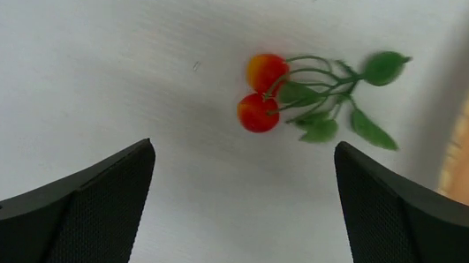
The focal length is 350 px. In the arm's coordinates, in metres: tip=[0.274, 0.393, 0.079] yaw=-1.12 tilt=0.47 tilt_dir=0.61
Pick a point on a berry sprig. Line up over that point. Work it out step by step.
Berry sprig: pixel (323, 94)
Spot straight below the gripper: (255, 99)
Gap right in the image ≈ 0.039 m
Gap up in the image ≈ 0.001 m
Image right, in the arm's axes = (cos(yaw), sin(yaw)) = (cos(-1.12), sin(-1.12)) = (0.436, -0.900)
Image up, in the arm's axes = (-sin(yaw), cos(yaw)) = (0.900, 0.436)
Move = gap right * image right + gap up * image up = 0.039 * (0.436, -0.900) + 0.001 * (0.900, 0.436) = (0.018, -0.035) m
Target = tip + move = (0.274, 0.393) + (0.018, -0.035) = (0.292, 0.358) m
Distance to move = sqrt(0.018^2 + (-0.035)^2) = 0.039 m
Already lined up (within 0.02 m)? 0.039 >= 0.02, so no
